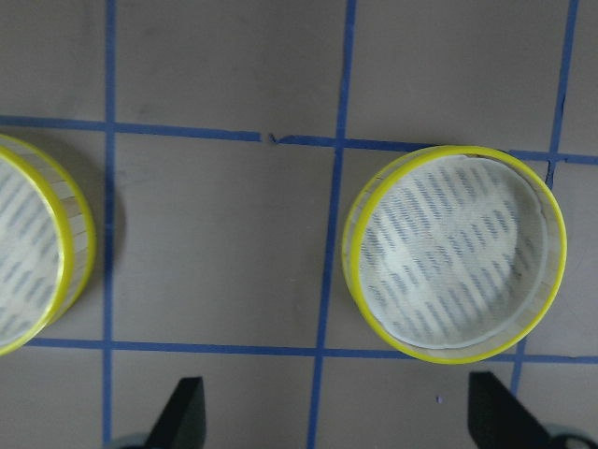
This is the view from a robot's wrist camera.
The scene depth at the surface at (383, 140) is 18.3 inches.
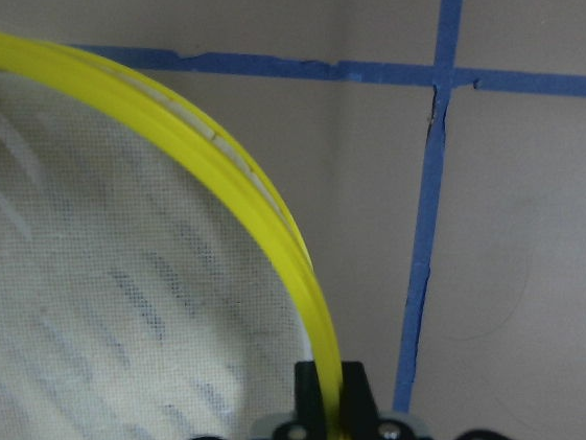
The scene depth at the surface at (335, 122) is 9.4 inches.
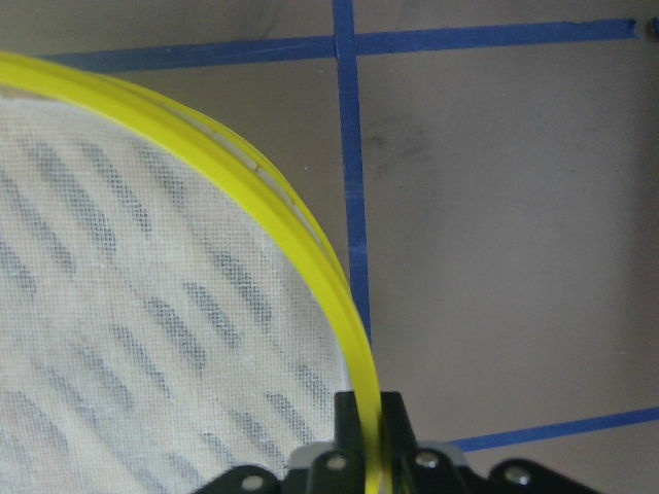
The scene depth at the surface at (101, 243) is 6.4 inches.
